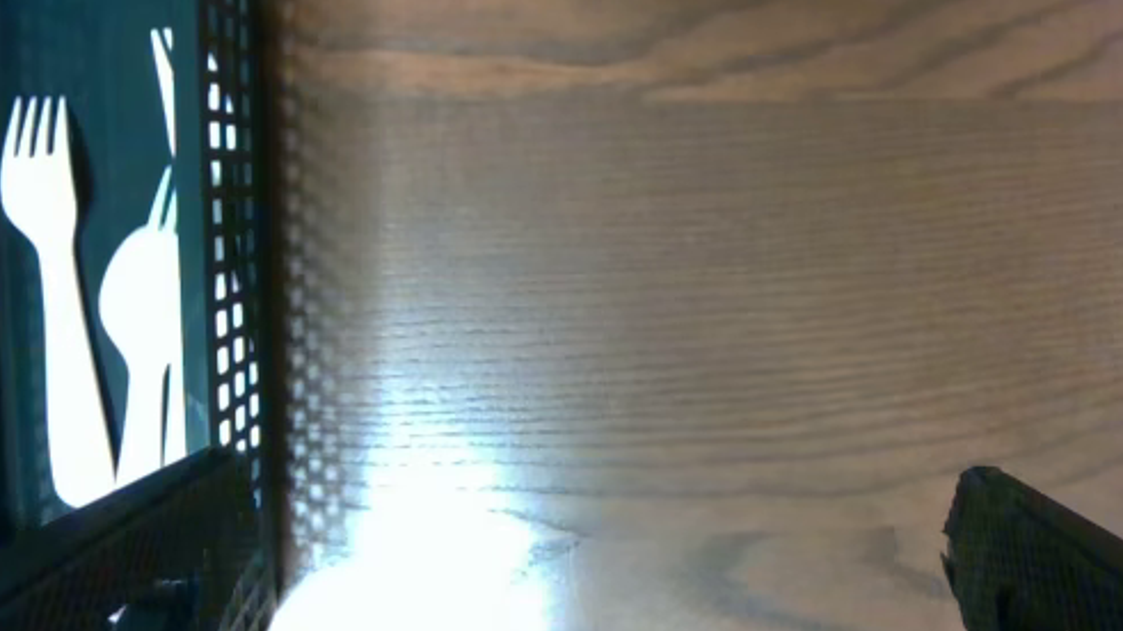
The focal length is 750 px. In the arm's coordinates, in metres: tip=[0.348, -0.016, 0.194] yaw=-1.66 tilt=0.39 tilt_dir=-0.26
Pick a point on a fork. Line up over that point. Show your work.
Fork: at (40, 193)
Spot straight below the gripper: (562, 307)
Error right in the picture ≈ -0.197 m
Error up in the picture ≈ 0.045 m
Picture right, in the arm's axes = (cos(yaw), sin(yaw)) = (cos(-1.66), sin(-1.66)) = (-0.089, -0.996)
Picture up, in the arm's axes = (-sin(yaw), cos(yaw)) = (0.996, -0.089)
Move = error right × picture right + error up × picture up = -0.197 × (-0.089, -0.996) + 0.045 × (0.996, -0.089) = (0.062, 0.192) m
Target = tip + move = (0.348, -0.016) + (0.062, 0.192) = (0.410, 0.176) m
Length of the move = √(0.062² + 0.192²) = 0.202 m
Lined up before moving (within 0.02 m)? 0.202 ≥ 0.02, so no
